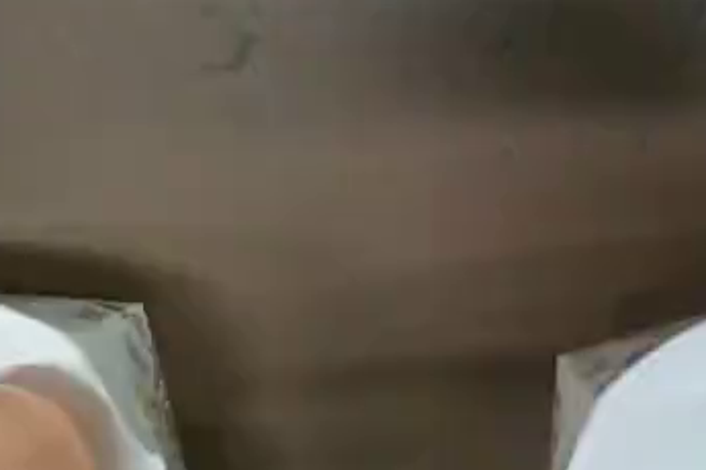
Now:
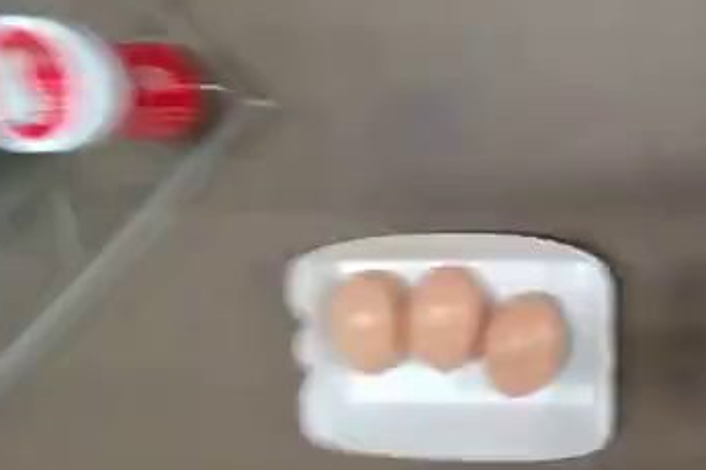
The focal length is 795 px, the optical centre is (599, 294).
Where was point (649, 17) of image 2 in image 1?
out of view
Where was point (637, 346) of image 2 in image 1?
[281, 459]
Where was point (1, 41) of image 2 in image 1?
out of view
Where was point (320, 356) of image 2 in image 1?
out of view
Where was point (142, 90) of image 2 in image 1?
out of view
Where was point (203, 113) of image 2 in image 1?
out of view
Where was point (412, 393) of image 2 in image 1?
out of view
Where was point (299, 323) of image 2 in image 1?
out of view
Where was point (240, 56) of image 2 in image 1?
out of view
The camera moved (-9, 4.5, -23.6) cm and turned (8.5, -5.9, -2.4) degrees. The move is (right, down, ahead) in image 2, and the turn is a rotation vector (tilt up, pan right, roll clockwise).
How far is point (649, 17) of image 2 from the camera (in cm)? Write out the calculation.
Same point in image 1: out of view, so can't triangulate
Depth ~ 41.0 cm
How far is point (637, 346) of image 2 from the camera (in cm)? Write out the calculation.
Same point in image 1: (281, 459)
Lens distortion: small
Without the rotation = (281, 459) rotated by (-8.5, 5.9, 2.4) degrees = (353, 566)
Shift in x = 353 - 637 = -284 px
Pixels from centre = 353 - 599 = -246 px
Depth = (focal length * move right - pixels from centre * move ahead) / shift = (795 * (-9) - (-246) * (-23.6)) / (-284) = (-7155 - 5805.6) / (-284) = -12960.6 / (-284) = 45.6 cm
